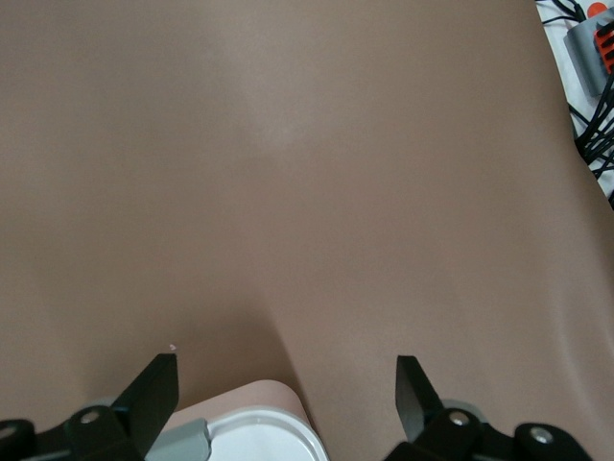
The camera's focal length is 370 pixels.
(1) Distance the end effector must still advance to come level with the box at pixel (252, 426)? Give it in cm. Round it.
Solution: The box at pixel (252, 426) lies ahead of the gripper tips, along the gripper axis, by 14 cm.
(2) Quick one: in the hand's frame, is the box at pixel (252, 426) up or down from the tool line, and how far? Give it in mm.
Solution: For the arm to point straight at the box at pixel (252, 426), its up/down shift in the end effector's frame is 115 mm down.
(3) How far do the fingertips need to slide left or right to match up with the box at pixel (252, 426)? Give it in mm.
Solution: Seen from the wrist camera, the box at pixel (252, 426) is offset from the fingertips by 39 mm left.
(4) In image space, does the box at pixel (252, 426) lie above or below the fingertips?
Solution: In the picture, the box at pixel (252, 426) is below the fingertips.
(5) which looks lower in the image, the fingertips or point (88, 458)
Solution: In the image, point (88, 458) appears lower than the fingertips.
